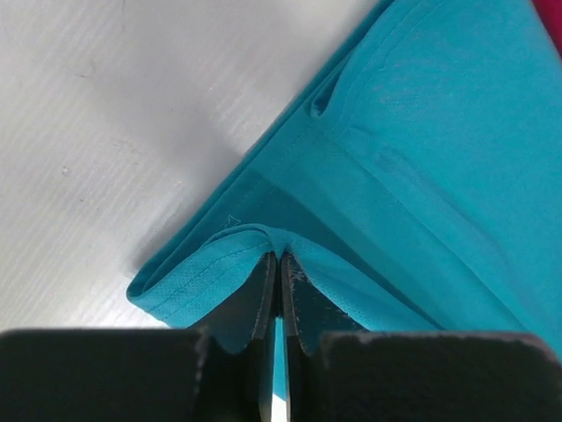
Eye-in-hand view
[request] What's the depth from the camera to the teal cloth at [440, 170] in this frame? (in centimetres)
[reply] 19.2 cm
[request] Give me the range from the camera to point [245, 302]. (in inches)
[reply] 3.7 in
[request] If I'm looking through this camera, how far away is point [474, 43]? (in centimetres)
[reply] 17.0 cm
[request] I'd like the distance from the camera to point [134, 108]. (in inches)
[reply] 6.3 in
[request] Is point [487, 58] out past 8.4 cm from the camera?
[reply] Yes
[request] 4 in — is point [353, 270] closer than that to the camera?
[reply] No
